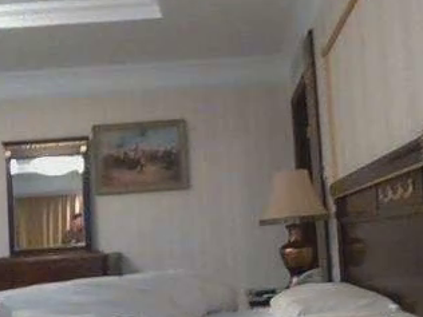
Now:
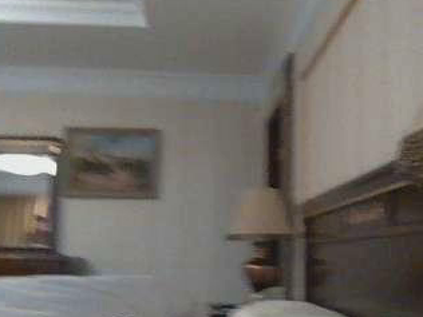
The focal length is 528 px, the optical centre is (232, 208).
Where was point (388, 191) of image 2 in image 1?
[420, 168]
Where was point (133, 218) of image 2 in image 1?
[167, 210]
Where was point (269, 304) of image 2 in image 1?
[306, 288]
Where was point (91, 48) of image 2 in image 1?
[111, 45]
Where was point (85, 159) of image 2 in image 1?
[113, 156]
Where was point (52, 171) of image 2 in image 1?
[83, 171]
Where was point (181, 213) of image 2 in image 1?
[214, 201]
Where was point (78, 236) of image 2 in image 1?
[113, 232]
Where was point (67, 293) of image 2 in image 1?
[105, 294]
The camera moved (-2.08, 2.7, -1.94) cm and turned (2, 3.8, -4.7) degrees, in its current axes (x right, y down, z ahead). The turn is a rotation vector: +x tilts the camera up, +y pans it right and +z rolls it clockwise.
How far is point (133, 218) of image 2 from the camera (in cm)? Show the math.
Match in image 1: (167, 210)
Lens distortion: small
Without the rotation = (167, 210) rotated by (-2, -3.8, 4.7) degrees = (130, 222)
Disparity in y = 222 − 218 = 4 px, too small to triangulate
Depth by eye ≈ 445.6 cm
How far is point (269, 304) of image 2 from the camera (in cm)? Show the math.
Match in image 1: (306, 288)
Lens distortion: small
Without the rotation = (306, 288) rotated by (-2, -3.8, 4.7) degrees = (263, 311)
Disparity in y = 311 − 304 = 7 px, too small to triangulate
Depth by eye ≈ 240.9 cm
